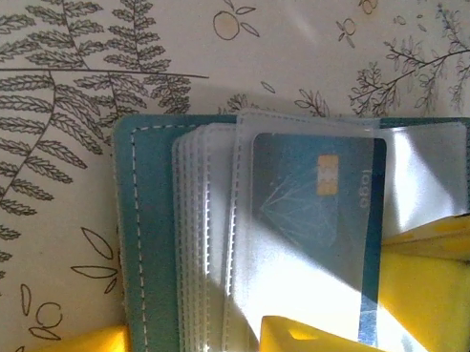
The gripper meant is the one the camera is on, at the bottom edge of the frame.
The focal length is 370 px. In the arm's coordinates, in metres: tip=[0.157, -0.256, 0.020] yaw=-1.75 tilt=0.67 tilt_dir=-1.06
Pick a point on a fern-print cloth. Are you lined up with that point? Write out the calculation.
Fern-print cloth: pixel (10, 71)
Where the gripper would land if lowered vertically: (196, 336)
Offset right in the picture ≈ -0.040 m
Offset up in the picture ≈ 0.063 m
Picture right, in the arm's axes = (cos(yaw), sin(yaw)) = (cos(-1.75), sin(-1.75)) = (-0.178, -0.984)
Picture up, in the arm's axes = (-sin(yaw), cos(yaw)) = (0.984, -0.178)
Move = offset right × picture right + offset up × picture up = -0.040 × (-0.178, -0.984) + 0.063 × (0.984, -0.178) = (0.069, 0.028) m
Goal = tip + move = (0.157, -0.256) + (0.069, 0.028) = (0.226, -0.228) m
Length of the move = √(0.069² + 0.028²) = 0.074 m
Lined up (within 0.02 m)? 0.074 ≥ 0.02, so no
